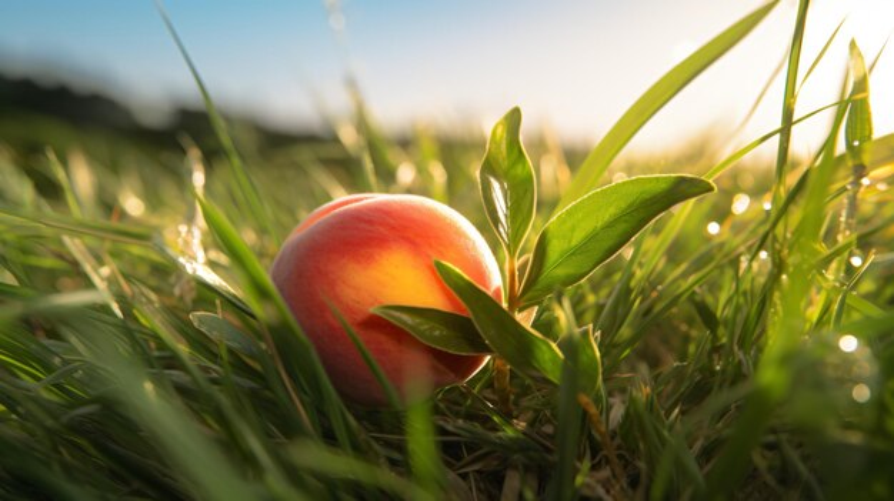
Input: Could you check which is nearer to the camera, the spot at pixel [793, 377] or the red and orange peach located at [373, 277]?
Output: spot at pixel [793, 377]
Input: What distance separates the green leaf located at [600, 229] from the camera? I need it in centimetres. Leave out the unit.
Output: 30.9
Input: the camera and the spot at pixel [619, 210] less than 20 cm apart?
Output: No
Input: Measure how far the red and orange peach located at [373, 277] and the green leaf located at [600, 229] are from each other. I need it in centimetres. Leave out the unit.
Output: 7.1
